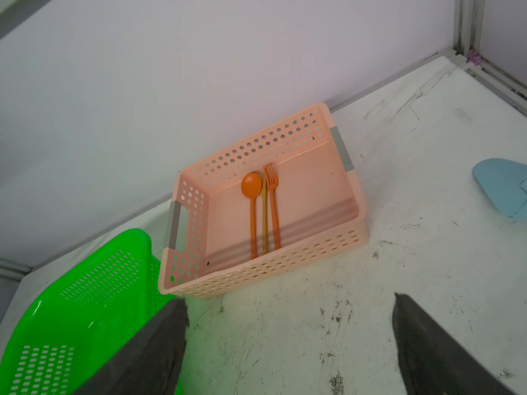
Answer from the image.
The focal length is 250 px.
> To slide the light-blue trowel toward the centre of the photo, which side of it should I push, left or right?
right
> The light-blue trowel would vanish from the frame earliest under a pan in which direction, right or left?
left
